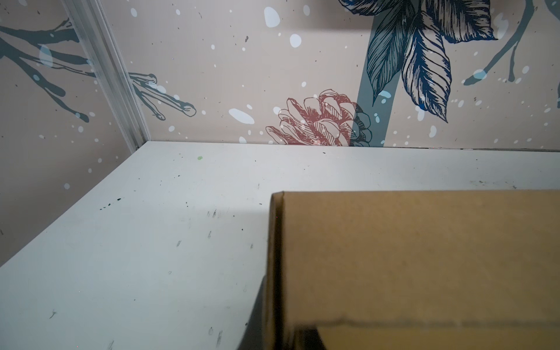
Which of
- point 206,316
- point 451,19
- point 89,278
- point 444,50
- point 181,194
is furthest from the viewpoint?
point 444,50

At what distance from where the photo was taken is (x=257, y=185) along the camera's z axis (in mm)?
362

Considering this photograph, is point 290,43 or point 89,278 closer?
point 89,278

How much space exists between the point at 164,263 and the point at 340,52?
0.471m

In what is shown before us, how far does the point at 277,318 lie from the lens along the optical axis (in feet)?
0.252

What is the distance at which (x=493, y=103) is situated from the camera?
1.493 feet

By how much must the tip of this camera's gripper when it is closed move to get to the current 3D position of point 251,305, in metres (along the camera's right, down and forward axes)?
(-0.028, 0.083, 0.114)

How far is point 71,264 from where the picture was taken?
24.3 centimetres

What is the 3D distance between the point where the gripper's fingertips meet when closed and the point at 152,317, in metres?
0.188

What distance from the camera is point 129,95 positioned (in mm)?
465

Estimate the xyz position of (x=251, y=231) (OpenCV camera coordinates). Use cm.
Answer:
(-3.9, 8.2, 28.3)

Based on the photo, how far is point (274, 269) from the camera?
0.327ft

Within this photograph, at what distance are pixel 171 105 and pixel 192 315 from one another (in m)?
0.441

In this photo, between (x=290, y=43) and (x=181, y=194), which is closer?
(x=181, y=194)

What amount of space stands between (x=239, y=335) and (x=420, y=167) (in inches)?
16.77

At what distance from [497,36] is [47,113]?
84.8cm

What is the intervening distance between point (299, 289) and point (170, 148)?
0.462m

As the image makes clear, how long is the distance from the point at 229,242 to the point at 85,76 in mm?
437

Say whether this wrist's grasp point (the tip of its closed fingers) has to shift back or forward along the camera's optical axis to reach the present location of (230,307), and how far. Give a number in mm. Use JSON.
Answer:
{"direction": "forward", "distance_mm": 113}

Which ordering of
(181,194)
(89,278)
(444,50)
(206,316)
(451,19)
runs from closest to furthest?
1. (206,316)
2. (89,278)
3. (181,194)
4. (451,19)
5. (444,50)

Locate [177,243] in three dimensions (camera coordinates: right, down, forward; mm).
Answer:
(-137, 92, 266)

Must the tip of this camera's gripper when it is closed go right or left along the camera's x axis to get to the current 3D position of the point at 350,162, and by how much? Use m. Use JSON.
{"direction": "right", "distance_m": 0.153}

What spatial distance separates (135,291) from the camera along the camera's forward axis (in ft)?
0.719

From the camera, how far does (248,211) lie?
1.024ft

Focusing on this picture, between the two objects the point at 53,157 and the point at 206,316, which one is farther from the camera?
the point at 53,157

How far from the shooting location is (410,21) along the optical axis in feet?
1.268

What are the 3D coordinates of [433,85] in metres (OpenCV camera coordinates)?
(0.349, -0.180, 0.443)
